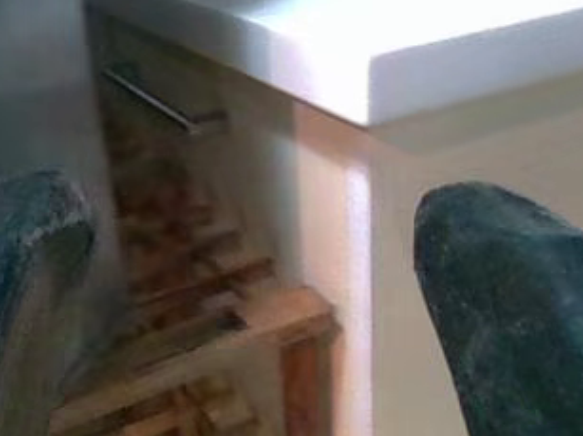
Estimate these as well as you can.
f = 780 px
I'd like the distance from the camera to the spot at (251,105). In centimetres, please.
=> It's 49.1 cm away.
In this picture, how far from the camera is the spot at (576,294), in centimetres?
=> Roughly 7.2 cm.
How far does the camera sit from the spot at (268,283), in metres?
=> Somewhere near 0.509 m.
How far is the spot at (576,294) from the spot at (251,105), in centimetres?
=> Looks like 42.9 cm.
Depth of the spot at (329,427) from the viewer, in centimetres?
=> Depth: 51.8 cm.
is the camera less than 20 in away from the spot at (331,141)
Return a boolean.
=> true
